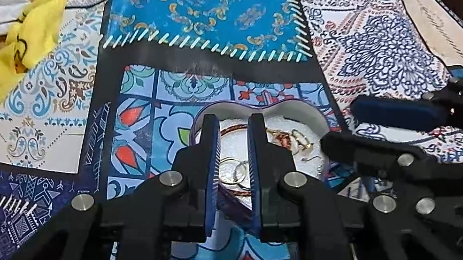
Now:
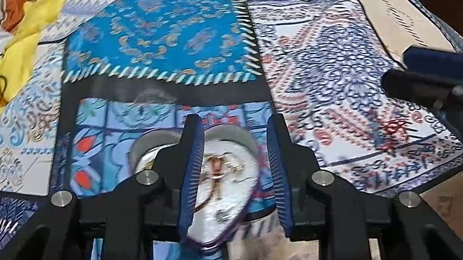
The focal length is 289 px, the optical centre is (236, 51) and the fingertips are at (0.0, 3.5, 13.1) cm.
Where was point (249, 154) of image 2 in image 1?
[313, 133]
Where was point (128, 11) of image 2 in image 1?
out of view
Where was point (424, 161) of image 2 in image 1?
out of view
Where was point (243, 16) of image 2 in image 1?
out of view
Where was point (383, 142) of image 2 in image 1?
[434, 128]
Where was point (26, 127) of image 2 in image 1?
[54, 95]
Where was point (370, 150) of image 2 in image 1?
[424, 135]
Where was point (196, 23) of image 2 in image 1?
out of view
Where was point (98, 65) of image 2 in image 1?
[145, 31]
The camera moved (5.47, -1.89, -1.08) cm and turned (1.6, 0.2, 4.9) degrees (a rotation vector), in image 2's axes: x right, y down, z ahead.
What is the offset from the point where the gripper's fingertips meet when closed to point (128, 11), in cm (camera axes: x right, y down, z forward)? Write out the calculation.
Match in image 1: out of view, so can't triangulate
Depth by eye ≈ 34.6 cm
Right of the camera ≈ -13.7 cm
Down from the camera ≈ -5.0 cm
From the fingertips = (right, down, depth) − fingertips = (-13.7, -5.0, 34.6) − (0.0, 3.5, 13.1) = (-13.7, -8.5, 21.5) cm
Between the fingers? no
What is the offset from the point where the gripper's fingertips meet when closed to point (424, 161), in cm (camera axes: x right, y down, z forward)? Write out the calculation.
Match in image 1: out of view, so can't triangulate
Depth by eye ≈ 19.0 cm
Right of the camera ≈ 15.6 cm
Down from the camera ≈ 9.2 cm
From the fingertips = (right, down, depth) − fingertips = (15.6, 9.2, 19.0) − (0.0, 3.5, 13.1) = (15.6, 5.7, 5.9) cm
Between the fingers? no
